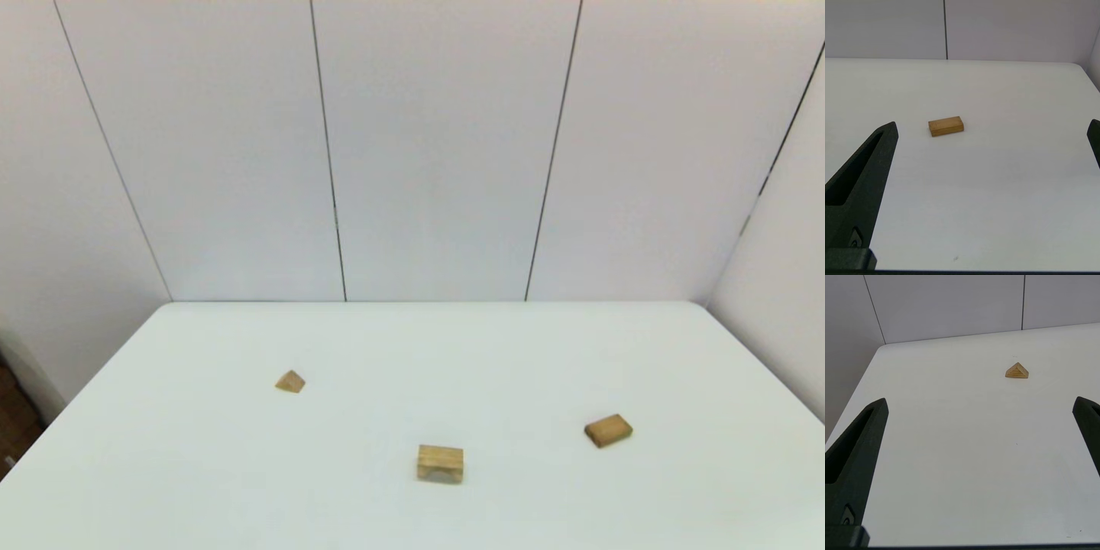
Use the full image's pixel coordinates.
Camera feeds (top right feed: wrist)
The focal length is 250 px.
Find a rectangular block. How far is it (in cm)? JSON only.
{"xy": [946, 126], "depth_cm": 44.7}
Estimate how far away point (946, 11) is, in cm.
59.7
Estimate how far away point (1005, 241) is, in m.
0.304
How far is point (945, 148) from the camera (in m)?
0.428
